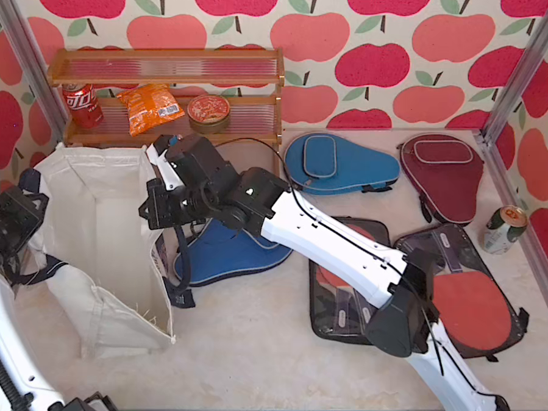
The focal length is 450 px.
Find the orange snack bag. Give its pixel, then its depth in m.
(149, 106), 1.006 m
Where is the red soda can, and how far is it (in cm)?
(81, 101), 95.7 cm
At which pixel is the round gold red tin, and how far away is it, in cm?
(207, 114), 100.3 cm
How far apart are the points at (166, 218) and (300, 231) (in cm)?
22.9
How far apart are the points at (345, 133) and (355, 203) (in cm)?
22.2
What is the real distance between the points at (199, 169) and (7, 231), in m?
0.276
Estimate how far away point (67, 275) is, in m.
0.659
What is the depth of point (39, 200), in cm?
72.5
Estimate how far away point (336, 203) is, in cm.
107.6
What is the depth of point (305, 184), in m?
1.081
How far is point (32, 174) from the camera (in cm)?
71.5
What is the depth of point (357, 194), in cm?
109.8
